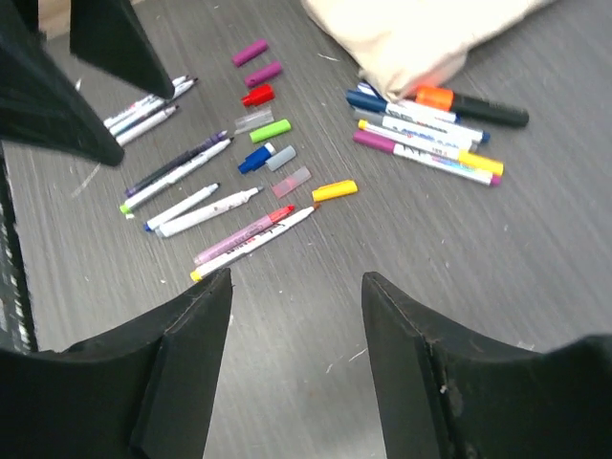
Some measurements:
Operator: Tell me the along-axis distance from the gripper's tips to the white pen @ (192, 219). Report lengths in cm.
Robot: About 15.9 cm
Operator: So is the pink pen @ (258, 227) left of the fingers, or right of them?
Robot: Left
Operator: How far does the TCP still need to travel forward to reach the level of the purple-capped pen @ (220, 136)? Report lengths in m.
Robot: About 0.244 m
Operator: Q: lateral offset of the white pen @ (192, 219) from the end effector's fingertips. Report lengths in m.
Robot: Left by 0.101 m
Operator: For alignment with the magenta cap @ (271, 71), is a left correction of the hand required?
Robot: Yep
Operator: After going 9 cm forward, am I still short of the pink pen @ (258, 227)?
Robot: Yep
